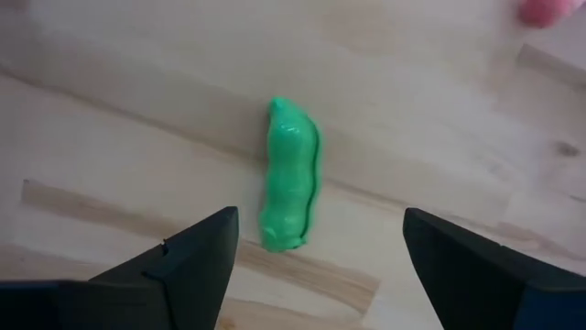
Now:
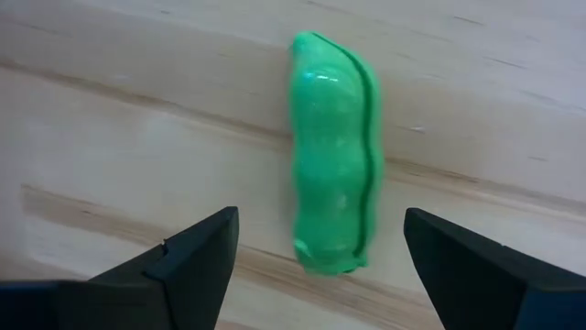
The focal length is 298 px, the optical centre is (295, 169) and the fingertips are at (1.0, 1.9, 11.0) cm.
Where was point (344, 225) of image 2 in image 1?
[296, 219]
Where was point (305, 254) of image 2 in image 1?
[273, 236]
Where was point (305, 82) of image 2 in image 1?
[281, 132]
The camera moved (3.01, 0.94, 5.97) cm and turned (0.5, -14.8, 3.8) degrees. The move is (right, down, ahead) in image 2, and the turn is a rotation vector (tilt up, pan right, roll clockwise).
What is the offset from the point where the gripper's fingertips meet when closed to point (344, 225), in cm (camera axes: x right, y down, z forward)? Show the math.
In image 1: (296, 219)
Lens distortion: small
Without the rotation = (296, 219) rotated by (-0.5, 14.8, -3.8) degrees = (378, 221)
Shift in x = 378 - 344 = 34 px
Pixels from centre = 378 - 295 = 83 px
Depth = (focal length · move right - pixels from centre · move ahead) / shift = (298 · 3.01 - 83 · 5.97) / 34 = (896.98 - 495.51) / 34 = 401.47 / 34 = 11.8 cm
Right of the camera = (x - centre x) · depth / focal length = (344 - 295) · 11.8 / 298 = 1.9 cm
Down from the camera = (y - centre y) · depth / focal length = (225 - 169) · 11.8 / 298 = 2.2 cm
From the fingertips = (right, down, depth) - fingertips = (1.9, 2.2, 11.8) - (1.0, 1.9, 11.0) = (0.9, 0.3, 0.8) cm
Between the fingers? maybe
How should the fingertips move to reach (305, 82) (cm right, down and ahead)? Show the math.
In image 1: (281, 132)
Lens distortion: small
Without the rotation = (281, 132) rotated by (-0.5, 14.8, -3.8) degrees = (356, 132)
Shift in x = 356 - 305 = 51 px
Pixels from centre = 356 - 295 = 61 px
Depth = (focal length · move right - pixels from centre · move ahead) / shift = (298 · 3.01 - 61 · 5.97) / 51 = (896.98 - 364.17) / 51 = 532.81 / 51 = 10.4 cm
Right of the camera = (x - centre x) · depth / focal length = (305 - 295) · 10.4 / 298 = 0.3 cm
Down from the camera = (y - centre y) · depth / focal length = (82 - 169) · 10.4 / 298 = -3.0 cm
From the fingertips = (right, down, depth) - fingertips = (0.3, -3.0, 10.4) - (1.0, 1.9, 11.0) = (-0.7, -4.9, -0.6) cm
Between the fingers? no
